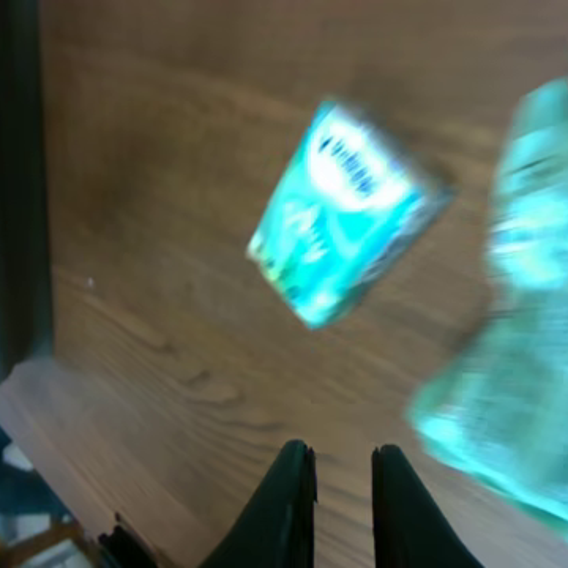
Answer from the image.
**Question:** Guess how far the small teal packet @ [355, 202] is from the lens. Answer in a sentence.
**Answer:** It's about 6.9 inches away.

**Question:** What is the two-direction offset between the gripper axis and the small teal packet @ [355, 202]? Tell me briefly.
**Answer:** 0.0 inches left and 0.9 inches up.

